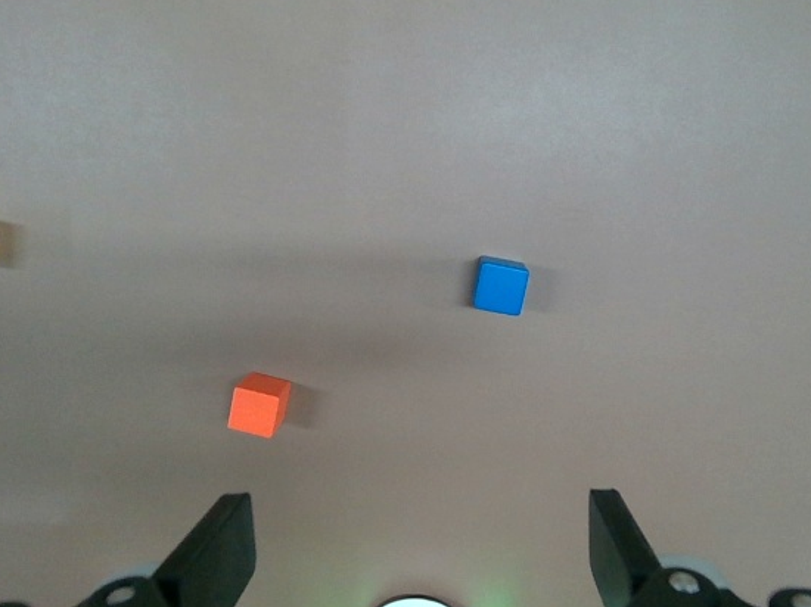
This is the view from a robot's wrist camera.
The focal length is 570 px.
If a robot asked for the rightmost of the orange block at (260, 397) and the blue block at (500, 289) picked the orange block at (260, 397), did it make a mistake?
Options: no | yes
yes
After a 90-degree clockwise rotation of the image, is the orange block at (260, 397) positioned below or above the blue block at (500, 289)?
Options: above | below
above
